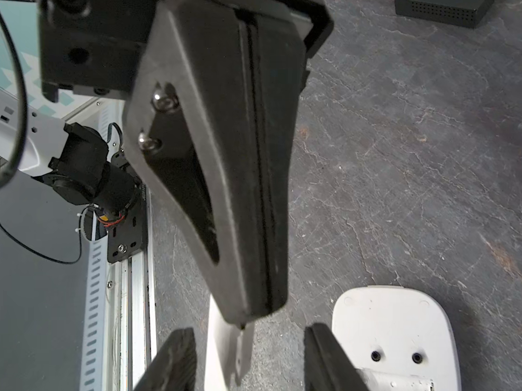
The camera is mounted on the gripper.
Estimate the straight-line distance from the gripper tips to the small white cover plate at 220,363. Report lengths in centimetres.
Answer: 1.1 centimetres
